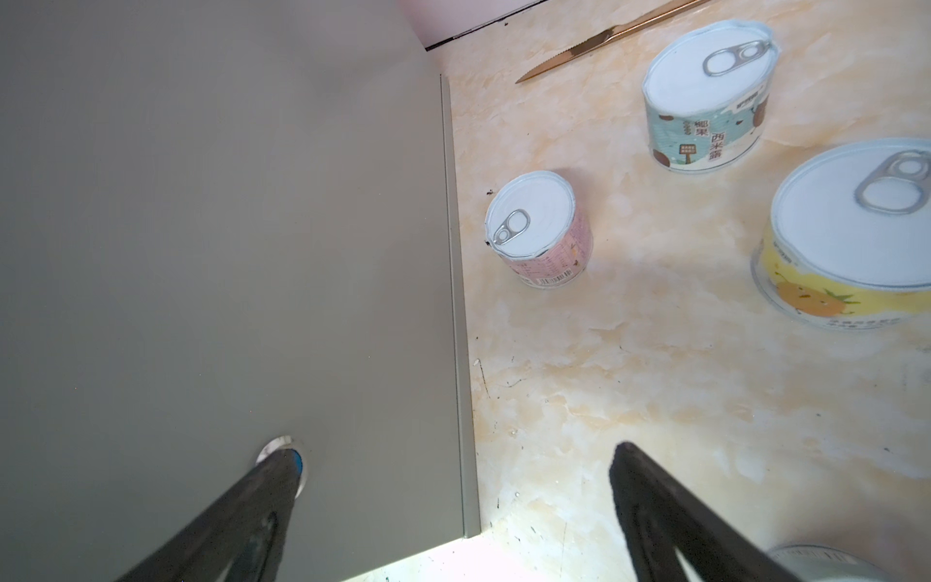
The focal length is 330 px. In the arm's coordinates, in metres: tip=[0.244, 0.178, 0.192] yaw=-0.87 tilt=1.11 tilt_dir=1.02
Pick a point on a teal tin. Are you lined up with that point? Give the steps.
Teal tin: pixel (709, 77)
Going straight down, the gripper lands at: (589, 473)
Error right in the picture ≈ 0.142 m
Error up in the picture ≈ 0.213 m
Picture right, in the arm's axes = (cos(yaw), sin(yaw)) = (cos(-0.87), sin(-0.87)) = (0.645, -0.764)
Picture up, in the arm's axes = (-sin(yaw), cos(yaw)) = (0.764, 0.645)
Move = error right · picture right + error up · picture up = 0.142 · (0.645, -0.764) + 0.213 · (0.764, 0.645) = (0.254, 0.029) m
Goal = tip + move = (0.244, 0.178) + (0.254, 0.029) = (0.498, 0.207) m
Distance to move = √(0.254² + 0.029²) = 0.256 m
Lined up (within 0.02 m)? 0.256 ≥ 0.02, so no
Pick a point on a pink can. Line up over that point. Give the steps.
Pink can: pixel (538, 233)
Going straight down, the gripper lands at: (589, 473)
Error right in the picture ≈ 0.009 m (as if seen from straight overhead; perspective puts the point's pixel left of the landing spot)
Error up in the picture ≈ 0.148 m
Picture right, in the arm's axes = (cos(yaw), sin(yaw)) = (cos(-0.87), sin(-0.87)) = (0.645, -0.764)
Picture up, in the arm's axes = (-sin(yaw), cos(yaw)) = (0.764, 0.645)
Move = error right · picture right + error up · picture up = 0.009 · (0.645, -0.764) + 0.148 · (0.764, 0.645) = (0.119, 0.089) m
Goal = tip + move = (0.244, 0.178) + (0.119, 0.089) = (0.363, 0.267) m
Distance to move = √(0.119² + 0.089²) = 0.149 m
Lined up before the move (within 0.02 m)? 0.149 ≥ 0.02, so no
